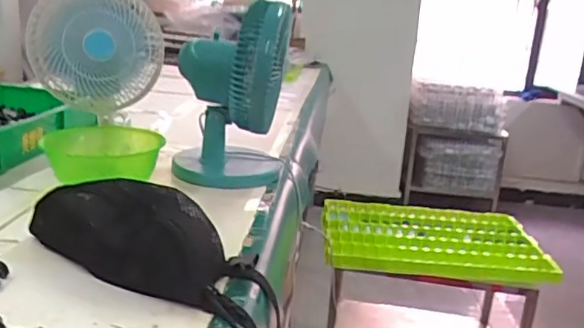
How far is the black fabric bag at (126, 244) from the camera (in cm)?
67.5
